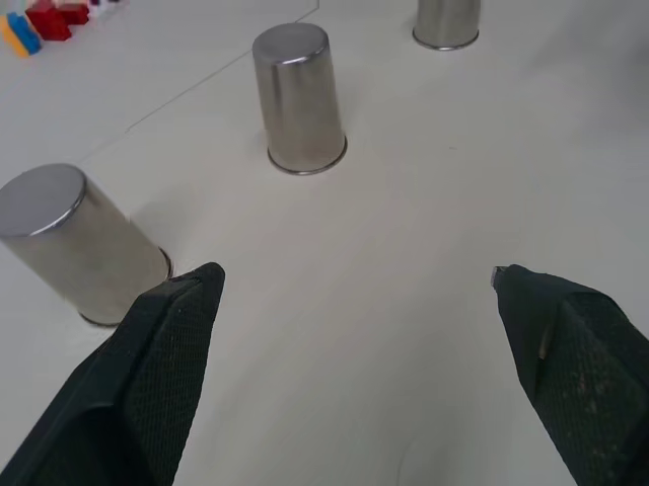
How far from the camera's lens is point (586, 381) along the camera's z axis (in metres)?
0.065

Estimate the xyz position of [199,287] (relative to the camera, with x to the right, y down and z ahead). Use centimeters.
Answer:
(-2.7, 0.9, 8.6)

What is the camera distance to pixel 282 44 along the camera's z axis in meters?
0.232

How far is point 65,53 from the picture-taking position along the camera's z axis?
0.421m

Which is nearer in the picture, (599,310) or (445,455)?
(599,310)

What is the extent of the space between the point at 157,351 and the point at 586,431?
72mm

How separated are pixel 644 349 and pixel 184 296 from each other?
0.079 m

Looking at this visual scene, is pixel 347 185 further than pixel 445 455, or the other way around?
pixel 347 185

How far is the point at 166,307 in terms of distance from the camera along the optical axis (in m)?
0.072

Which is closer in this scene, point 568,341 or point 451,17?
point 568,341

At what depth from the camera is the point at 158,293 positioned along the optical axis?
0.254ft

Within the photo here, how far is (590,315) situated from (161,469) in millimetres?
77

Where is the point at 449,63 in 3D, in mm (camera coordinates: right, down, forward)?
(105, -153, 334)

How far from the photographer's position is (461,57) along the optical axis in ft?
1.104

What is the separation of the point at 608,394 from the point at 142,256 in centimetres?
22.0

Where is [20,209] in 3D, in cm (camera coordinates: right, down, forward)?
(-13.8, -1.6, 17.9)

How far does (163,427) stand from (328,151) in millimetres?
230

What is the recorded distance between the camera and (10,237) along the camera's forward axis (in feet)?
0.567

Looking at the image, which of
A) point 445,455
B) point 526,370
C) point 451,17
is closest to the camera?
point 526,370

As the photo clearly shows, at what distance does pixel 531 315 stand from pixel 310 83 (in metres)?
0.196

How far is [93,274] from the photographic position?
0.202m

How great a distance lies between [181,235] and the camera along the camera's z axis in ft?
0.862

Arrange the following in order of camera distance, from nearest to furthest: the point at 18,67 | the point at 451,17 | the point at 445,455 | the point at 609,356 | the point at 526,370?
the point at 609,356 → the point at 526,370 → the point at 445,455 → the point at 451,17 → the point at 18,67
